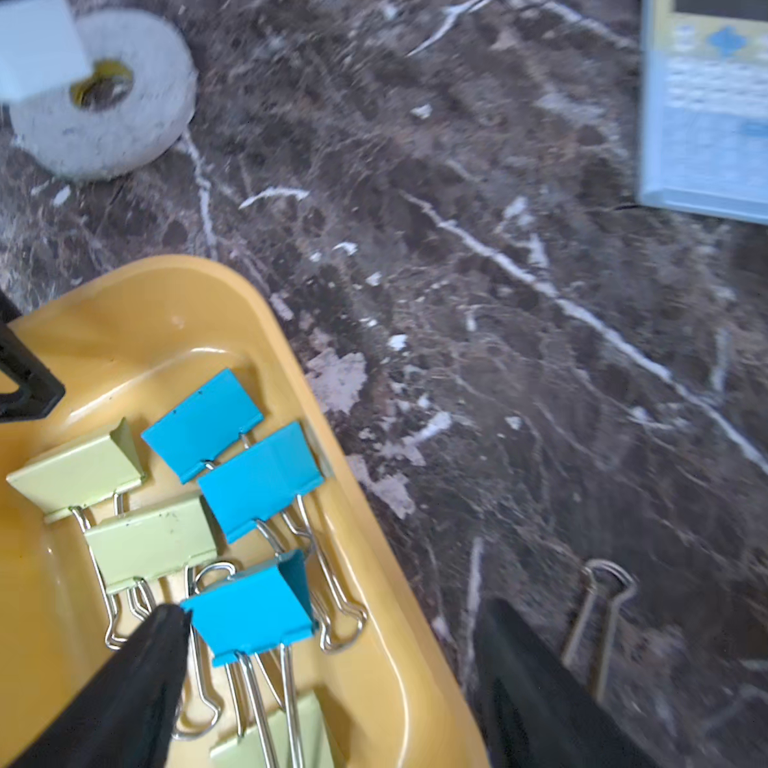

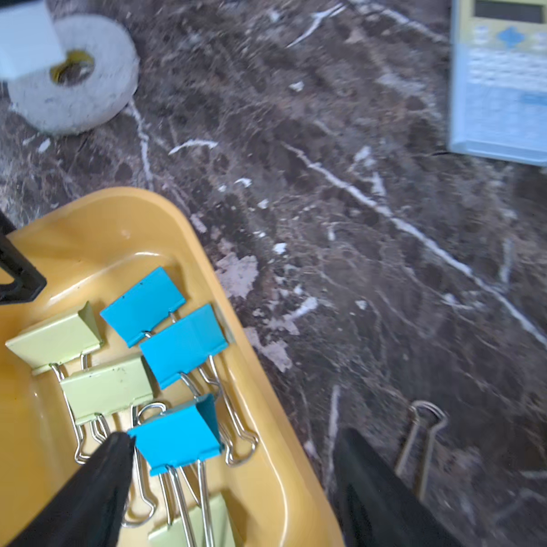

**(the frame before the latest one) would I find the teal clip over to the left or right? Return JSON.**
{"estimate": "left"}

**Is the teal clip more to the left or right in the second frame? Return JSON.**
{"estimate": "left"}

